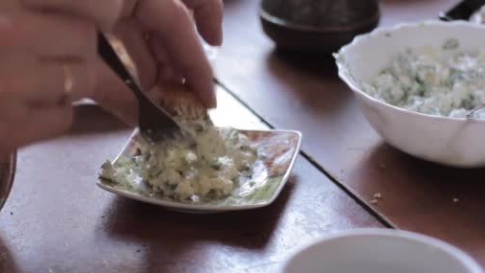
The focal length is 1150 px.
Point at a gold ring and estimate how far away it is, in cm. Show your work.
Pixel: (68, 81)
Endpoints: (67, 63), (68, 99)
Apparent size = √((68 − 67)² + (99 − 63)²) = 36 px
True size ≈ 1.9 cm
Distance = focal length × true size / apparent size = 1150 × 1.9 / 36 = 60.7 cm
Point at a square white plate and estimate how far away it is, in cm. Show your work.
Pixel: (241, 196)
Endpoints: (98, 185), (293, 166)
Apparent size = √((293 − 98)² + (185 − 166)²) = 196 px
True size ≈ 12.6 cm
Distance = focal length × true size / apparent size = 1150 × 12.6 / 196 = 73.9 cm
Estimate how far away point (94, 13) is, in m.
0.61
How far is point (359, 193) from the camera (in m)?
0.74
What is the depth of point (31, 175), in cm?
77.3
